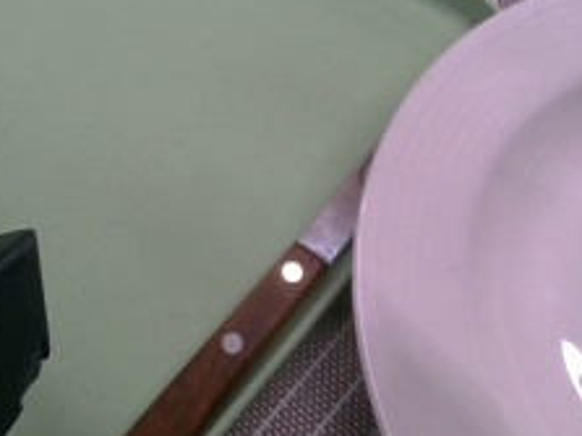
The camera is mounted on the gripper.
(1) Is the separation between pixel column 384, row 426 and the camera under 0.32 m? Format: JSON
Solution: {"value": true}
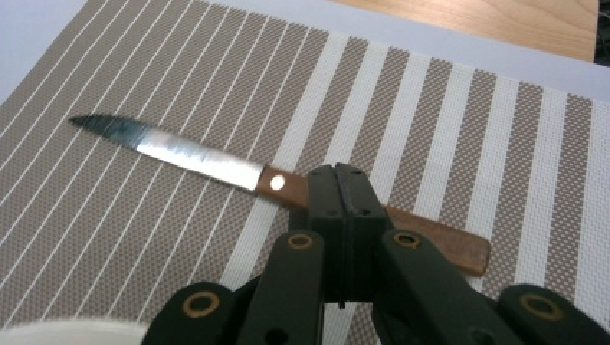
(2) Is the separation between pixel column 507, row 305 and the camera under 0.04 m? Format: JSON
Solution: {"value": false}
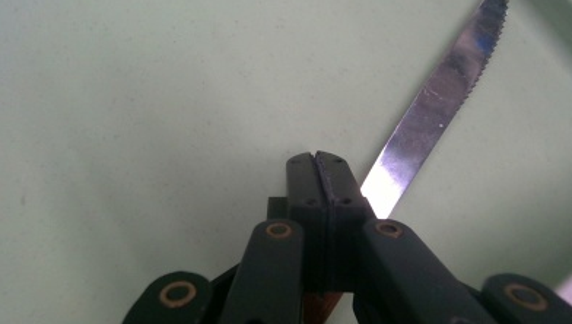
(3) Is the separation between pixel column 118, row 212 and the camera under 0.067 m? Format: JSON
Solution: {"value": false}
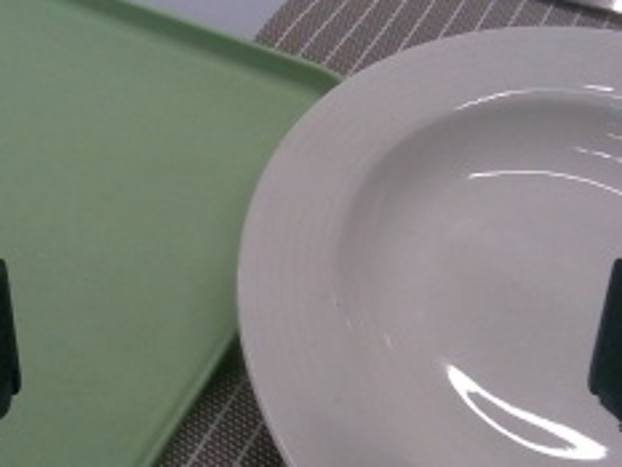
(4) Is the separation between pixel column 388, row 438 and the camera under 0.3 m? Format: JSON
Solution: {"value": true}
